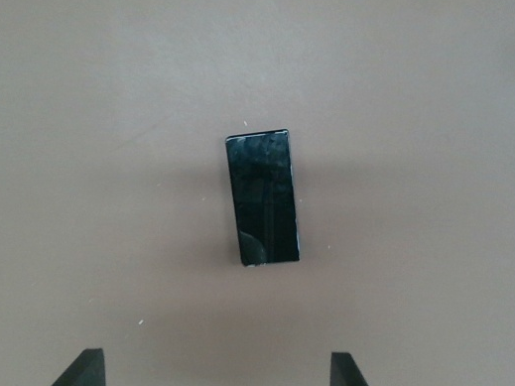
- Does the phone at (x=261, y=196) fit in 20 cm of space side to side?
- Yes
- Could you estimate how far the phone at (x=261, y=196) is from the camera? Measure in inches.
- 17.7 in.
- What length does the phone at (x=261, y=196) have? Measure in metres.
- 0.156 m or so.
